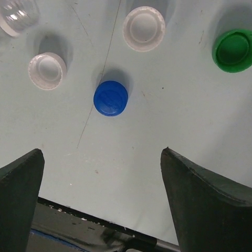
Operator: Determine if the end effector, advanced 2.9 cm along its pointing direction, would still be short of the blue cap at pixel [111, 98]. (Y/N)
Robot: Y.
